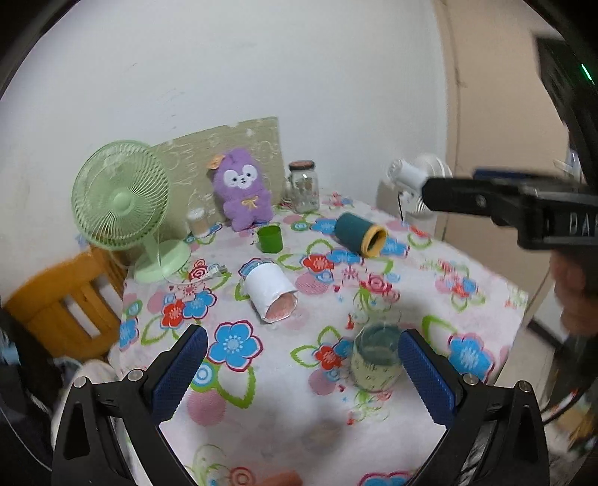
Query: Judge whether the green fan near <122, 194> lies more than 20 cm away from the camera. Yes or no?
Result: yes
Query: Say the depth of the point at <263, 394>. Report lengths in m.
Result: roughly 0.251 m
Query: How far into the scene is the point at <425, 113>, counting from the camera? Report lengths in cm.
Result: roughly 88.8 cm
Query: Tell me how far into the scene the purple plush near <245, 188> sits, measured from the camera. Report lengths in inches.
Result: roughly 22.1 in
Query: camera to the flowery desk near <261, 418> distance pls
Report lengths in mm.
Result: roughly 224 mm
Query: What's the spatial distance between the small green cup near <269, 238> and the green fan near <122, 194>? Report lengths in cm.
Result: roughly 31.3 cm
